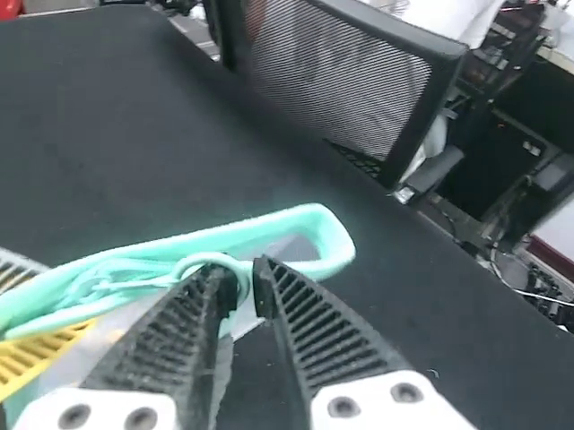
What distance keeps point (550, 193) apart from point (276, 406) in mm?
1912

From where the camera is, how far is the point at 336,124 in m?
0.708

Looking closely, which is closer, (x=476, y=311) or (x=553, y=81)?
(x=476, y=311)

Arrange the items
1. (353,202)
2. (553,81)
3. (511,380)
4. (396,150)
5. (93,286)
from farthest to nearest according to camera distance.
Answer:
(553,81) > (396,150) > (353,202) > (511,380) > (93,286)

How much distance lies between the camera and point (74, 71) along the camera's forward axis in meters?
0.546

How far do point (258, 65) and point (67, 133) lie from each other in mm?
378

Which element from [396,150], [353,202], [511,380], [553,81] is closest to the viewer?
[511,380]

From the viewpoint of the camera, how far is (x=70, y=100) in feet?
1.649

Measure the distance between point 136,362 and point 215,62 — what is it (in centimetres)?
63.3

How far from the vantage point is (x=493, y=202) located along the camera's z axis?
1.803m

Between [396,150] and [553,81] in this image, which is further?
[553,81]

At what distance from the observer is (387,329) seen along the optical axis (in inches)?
15.54

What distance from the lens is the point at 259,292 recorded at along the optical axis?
12.5 cm

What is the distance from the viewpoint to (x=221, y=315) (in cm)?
11.5

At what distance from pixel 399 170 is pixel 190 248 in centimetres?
60.3

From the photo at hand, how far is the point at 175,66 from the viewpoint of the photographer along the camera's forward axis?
2.018ft

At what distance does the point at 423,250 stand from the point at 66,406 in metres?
0.463

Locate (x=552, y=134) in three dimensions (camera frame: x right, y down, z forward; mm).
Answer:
(1139, -314, 1722)

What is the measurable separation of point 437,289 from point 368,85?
32.8 centimetres

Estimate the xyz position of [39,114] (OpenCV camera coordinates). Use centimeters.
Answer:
(-28.0, -11.0, 47.3)

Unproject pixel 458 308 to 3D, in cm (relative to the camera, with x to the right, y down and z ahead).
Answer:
(18.9, 10.7, 43.8)

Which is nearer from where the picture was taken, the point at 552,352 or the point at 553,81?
the point at 552,352

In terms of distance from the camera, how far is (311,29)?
623 mm
